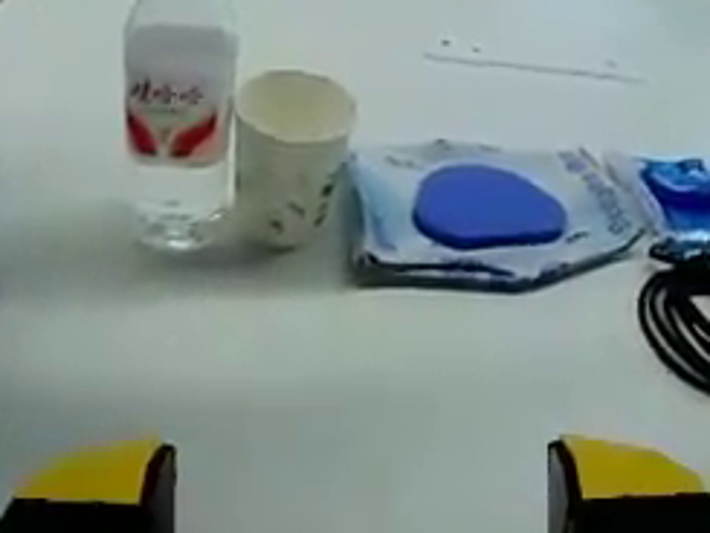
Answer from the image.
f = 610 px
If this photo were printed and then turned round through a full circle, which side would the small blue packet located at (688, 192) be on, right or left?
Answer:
Right.
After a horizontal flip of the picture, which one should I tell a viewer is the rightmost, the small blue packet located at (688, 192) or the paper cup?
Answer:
The paper cup.
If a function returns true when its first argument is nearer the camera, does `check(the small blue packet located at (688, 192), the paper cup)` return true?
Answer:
No.
